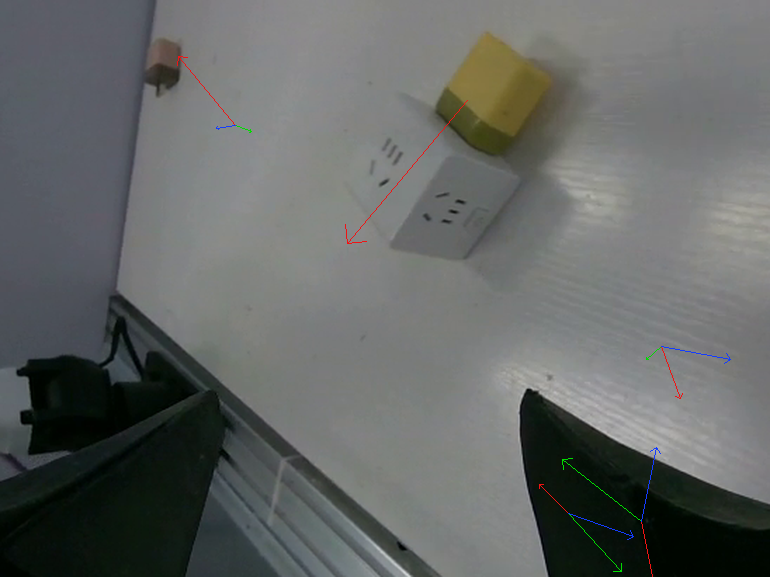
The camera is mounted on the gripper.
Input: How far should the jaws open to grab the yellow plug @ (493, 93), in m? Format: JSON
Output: {"estimate_m": 0.044}
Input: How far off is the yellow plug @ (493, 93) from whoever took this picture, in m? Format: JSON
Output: {"estimate_m": 0.264}
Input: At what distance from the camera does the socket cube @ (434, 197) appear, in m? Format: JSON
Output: {"estimate_m": 0.270}
